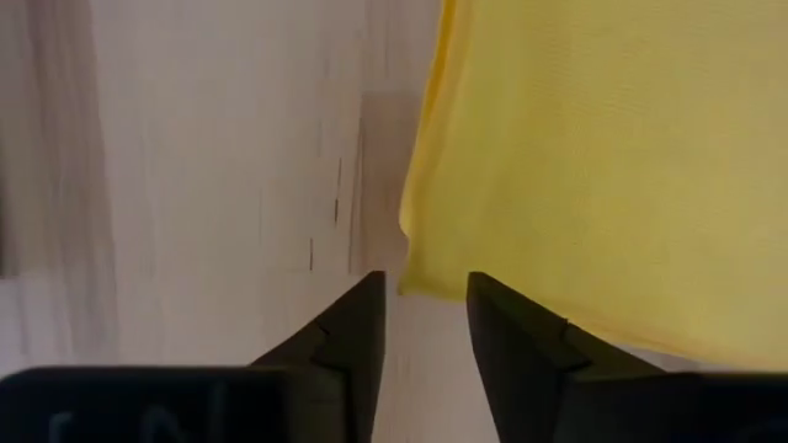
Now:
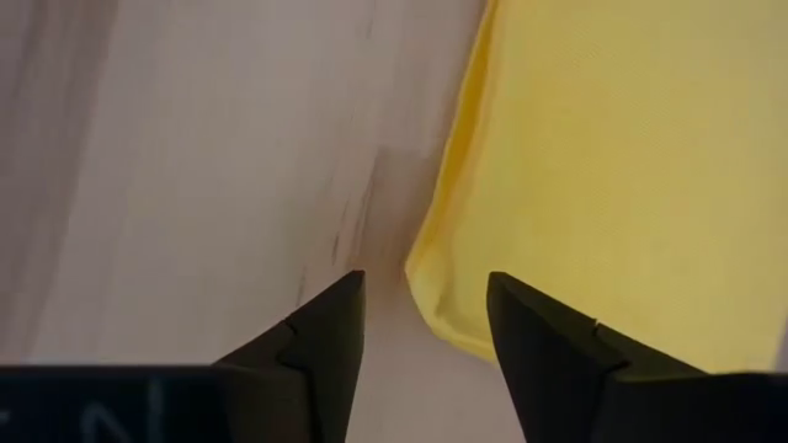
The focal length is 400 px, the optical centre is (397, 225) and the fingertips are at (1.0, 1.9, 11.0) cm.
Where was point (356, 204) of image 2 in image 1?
[349, 161]
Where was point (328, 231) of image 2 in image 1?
[327, 196]
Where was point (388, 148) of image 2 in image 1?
[372, 93]
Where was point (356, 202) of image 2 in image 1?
[349, 159]
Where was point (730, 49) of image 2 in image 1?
out of view
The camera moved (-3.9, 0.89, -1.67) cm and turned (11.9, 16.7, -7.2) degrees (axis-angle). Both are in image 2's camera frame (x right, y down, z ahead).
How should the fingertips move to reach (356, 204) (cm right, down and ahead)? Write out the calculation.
Same point in image 1: (349, 161)
Lens distortion: small
Corrected for the turn = (349, 161) rotated by (-11.9, -16.7, 7.2) degrees = (228, 230)
Shift in x = 228 - 356 = -128 px
Pixels from centre = 228 - 397 = -169 px
Depth = (focal length · move right - pixels from centre · move ahead) / shift = (400 · (-3.9) - (-169) · (-1.67)) / (-128) = (-1560 - 282.23) / (-128) = -1842.23 / (-128) = 14.4 cm
Right of the camera = (x - centre x) · depth / focal length = (356 - 397) · 14.4 / 400 = -1.5 cm
Down from the camera = (y - centre y) · depth / focal length = (204 - 225) · 14.4 / 400 = -0.8 cm
Offset = (right, down, depth) - fingertips = (-1.5, -0.8, 14.4) - (1.0, 1.9, 11.0) = (-2.5, -2.7, 3.4) cm
Between the fingers? no
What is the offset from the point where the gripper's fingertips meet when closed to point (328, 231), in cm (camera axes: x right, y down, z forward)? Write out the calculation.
Same point in image 1: (327, 196)
Lens distortion: small
Corrected for the turn = (327, 196) rotated by (-11.9, -16.7, 7.2) degrees = (195, 264)
Shift in x = 195 - 328 = -133 px
Pixels from centre = 195 - 397 = -202 px
Depth = (focal length · move right - pixels from centre · move ahead) / shift = (400 · (-3.9) - (-202) · (-1.67)) / (-133) = (-1560 - 337.34) / (-133) = -1897.34 / (-133) = 14.3 cm
Right of the camera = (x - centre x) · depth / focal length = (328 - 397) · 14.3 / 400 = -2.5 cm
Down from the camera = (y - centre y) · depth / focal length = (231 - 225) · 14.3 / 400 = 0.2 cm
Offset = (right, down, depth) - fingertips = (-2.5, 0.2, 14.3) - (1.0, 1.9, 11.0) = (-3.5, -1.7, 3.3) cm
Between the fingers? no
